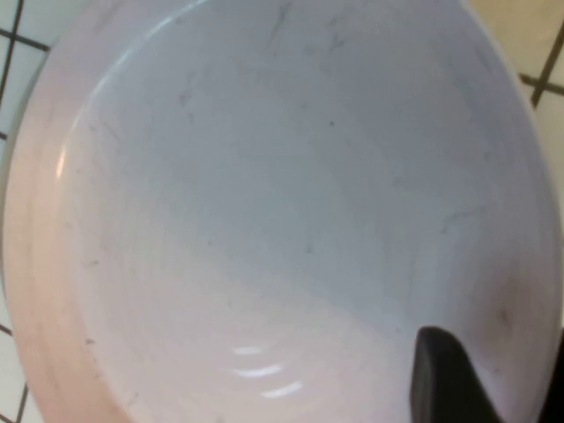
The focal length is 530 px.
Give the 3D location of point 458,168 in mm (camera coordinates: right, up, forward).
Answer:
(55, 15, 160)

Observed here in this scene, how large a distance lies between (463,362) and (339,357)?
87 millimetres

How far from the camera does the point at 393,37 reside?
160 millimetres

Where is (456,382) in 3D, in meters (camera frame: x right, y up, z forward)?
(0.030, -0.027, 0.089)

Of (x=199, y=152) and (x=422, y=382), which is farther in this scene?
(x=199, y=152)

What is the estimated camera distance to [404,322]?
0.561ft

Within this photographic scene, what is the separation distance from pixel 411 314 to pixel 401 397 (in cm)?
2.8

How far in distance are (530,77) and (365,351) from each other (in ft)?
0.318

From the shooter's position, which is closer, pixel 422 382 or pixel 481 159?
pixel 422 382

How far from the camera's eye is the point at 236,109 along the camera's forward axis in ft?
0.586

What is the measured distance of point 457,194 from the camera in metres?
0.161

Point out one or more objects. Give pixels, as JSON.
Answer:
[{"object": "plate", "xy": [264, 220]}]

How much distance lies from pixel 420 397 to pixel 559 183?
87mm

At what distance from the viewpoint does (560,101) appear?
15.2cm

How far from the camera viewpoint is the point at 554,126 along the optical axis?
0.502 ft

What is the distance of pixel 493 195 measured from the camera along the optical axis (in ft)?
0.518

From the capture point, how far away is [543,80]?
15.2 centimetres
